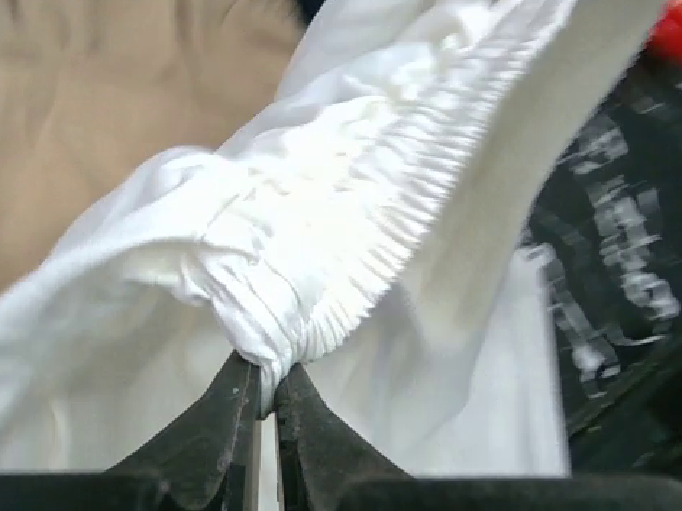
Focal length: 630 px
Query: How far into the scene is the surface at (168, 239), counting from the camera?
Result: approximately 5.5 inches
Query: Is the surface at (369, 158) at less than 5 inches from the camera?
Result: no
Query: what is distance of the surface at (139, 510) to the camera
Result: approximately 1.3 inches
